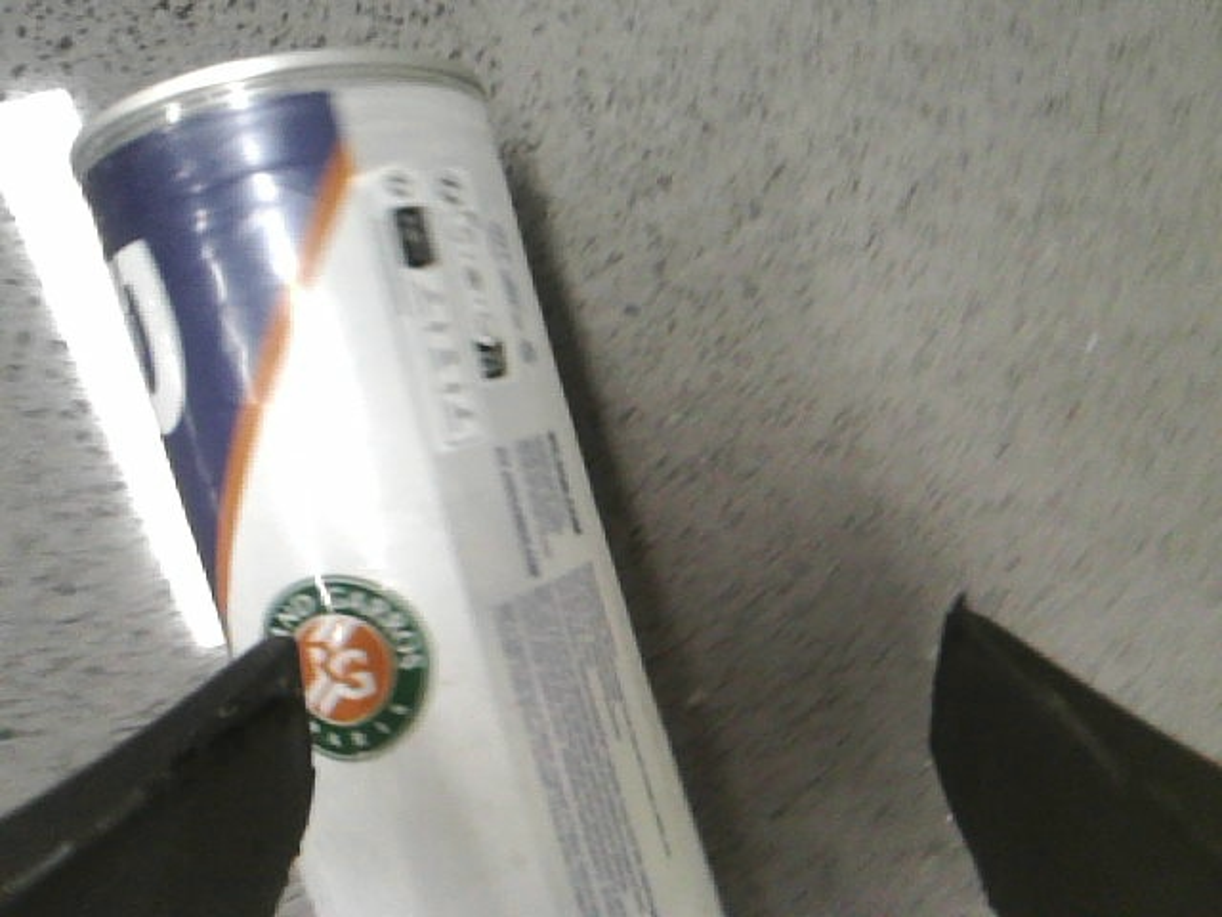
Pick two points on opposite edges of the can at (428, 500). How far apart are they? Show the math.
Real span: about 6.0 cm
Opposite edges: (204, 566), (580, 457)
Apparent span = sqrt((580 - 204)^2 + (566 - 457)^2) = 391 px
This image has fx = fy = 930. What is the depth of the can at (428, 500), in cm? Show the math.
Depth = focal length * real span / apparent span = 930 * 6.0 / 391 = 14.3 cm
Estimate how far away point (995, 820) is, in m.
0.10
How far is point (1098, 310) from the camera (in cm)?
24.7
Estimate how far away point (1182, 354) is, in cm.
25.4
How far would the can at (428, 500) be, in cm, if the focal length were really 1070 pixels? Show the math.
Depth = focal length * real span / apparent span = 1070 * 6.0 / 391 = 16.4 cm
